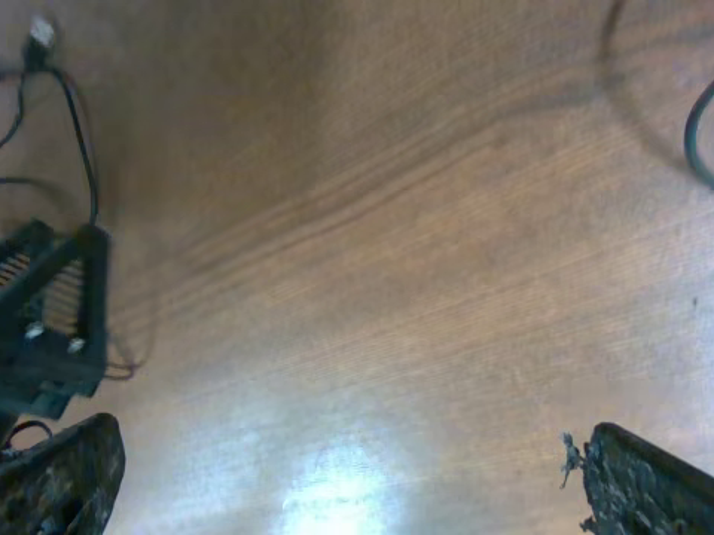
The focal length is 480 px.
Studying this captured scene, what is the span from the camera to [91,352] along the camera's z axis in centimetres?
25.1

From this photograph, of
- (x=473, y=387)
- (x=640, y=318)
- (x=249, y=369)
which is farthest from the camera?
(x=249, y=369)

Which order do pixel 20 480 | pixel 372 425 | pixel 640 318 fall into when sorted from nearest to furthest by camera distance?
1. pixel 20 480
2. pixel 640 318
3. pixel 372 425

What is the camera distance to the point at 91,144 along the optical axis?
0.35m

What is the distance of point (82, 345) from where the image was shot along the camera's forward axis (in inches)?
9.81

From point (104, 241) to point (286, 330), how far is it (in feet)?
0.42

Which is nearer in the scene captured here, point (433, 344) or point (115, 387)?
point (433, 344)

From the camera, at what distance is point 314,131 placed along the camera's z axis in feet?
0.93

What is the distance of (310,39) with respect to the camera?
268 mm

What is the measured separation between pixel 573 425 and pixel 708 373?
7.4 centimetres

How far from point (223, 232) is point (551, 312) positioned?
0.700 feet

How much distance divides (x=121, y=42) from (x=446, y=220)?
24.4 cm

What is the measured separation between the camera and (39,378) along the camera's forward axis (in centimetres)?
23.1

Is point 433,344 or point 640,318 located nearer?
point 640,318

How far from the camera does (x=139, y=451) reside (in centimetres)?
43.8

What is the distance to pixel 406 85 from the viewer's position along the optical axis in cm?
25.6

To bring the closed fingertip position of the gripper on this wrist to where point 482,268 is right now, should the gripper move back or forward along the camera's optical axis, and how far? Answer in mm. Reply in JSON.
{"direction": "forward", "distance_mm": 175}

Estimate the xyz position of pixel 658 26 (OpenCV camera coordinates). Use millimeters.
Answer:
(132, -106, 209)

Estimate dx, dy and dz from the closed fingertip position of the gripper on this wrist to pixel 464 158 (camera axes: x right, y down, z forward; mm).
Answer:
(57, -93, 161)

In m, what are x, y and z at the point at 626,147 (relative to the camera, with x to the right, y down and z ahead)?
(0.128, -0.057, 0.227)

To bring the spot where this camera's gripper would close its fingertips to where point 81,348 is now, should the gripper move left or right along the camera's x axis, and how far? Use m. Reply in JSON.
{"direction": "left", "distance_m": 0.143}

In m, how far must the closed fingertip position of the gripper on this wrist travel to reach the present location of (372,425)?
0.25

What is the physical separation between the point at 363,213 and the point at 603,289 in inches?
5.38

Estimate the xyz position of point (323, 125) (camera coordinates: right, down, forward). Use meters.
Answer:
(-0.019, -0.082, 0.280)

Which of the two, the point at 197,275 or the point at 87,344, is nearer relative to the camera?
the point at 87,344

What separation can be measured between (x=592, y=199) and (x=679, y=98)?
0.183ft

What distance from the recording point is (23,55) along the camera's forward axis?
351mm
